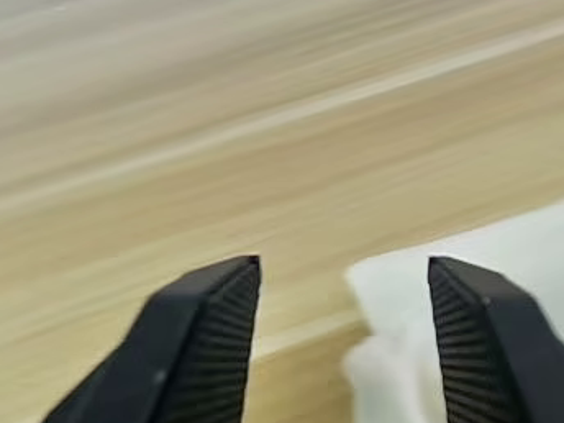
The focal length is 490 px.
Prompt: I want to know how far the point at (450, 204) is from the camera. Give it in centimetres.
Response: ~17.9 cm

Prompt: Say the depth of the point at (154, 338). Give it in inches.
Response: ~2.7 in

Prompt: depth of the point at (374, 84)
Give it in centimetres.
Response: ~24.4 cm

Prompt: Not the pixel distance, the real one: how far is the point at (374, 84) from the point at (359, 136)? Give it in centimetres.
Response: ~4.1 cm

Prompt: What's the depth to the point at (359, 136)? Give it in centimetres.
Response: ~21.9 cm

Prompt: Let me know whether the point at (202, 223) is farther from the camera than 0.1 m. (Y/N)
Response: Y

